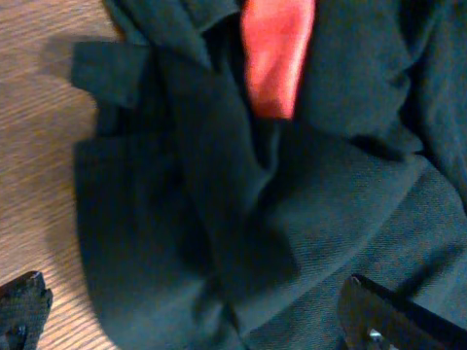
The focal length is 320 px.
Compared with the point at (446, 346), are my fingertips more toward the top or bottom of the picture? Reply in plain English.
The fingertips are closer to the top edge than the point at (446, 346).
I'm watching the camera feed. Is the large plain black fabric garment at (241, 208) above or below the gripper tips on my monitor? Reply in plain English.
The large plain black fabric garment at (241, 208) appears above the gripper tips in the picture.
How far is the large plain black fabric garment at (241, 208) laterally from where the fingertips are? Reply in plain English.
The TCP must translate sideways to align with the large plain black fabric garment at (241, 208), by 17 mm right.
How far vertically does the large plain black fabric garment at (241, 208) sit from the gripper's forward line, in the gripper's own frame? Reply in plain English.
Looking through the wrist camera, the vertical separation between the gripper's forward line and the large plain black fabric garment at (241, 208) is 16 mm up.
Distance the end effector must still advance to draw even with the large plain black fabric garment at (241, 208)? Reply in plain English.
The axial distance from the jaws to the large plain black fabric garment at (241, 208) is 21 mm.
